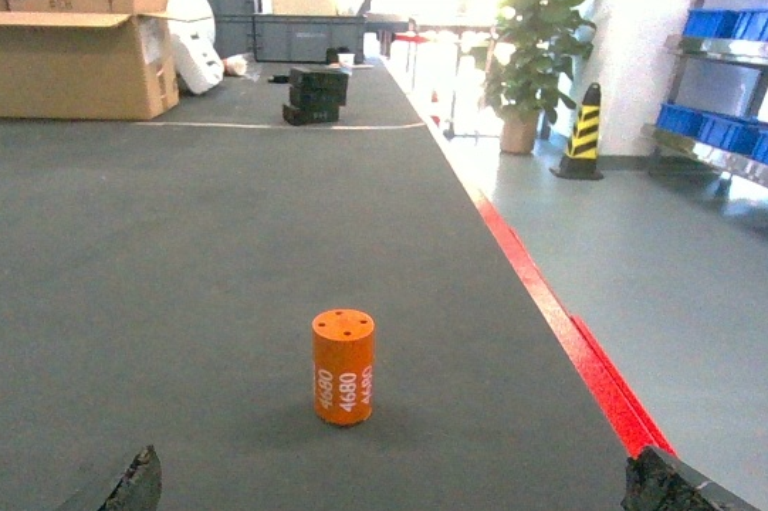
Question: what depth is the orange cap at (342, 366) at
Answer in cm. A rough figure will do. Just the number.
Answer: 41

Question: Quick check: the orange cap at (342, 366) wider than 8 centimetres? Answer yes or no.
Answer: No

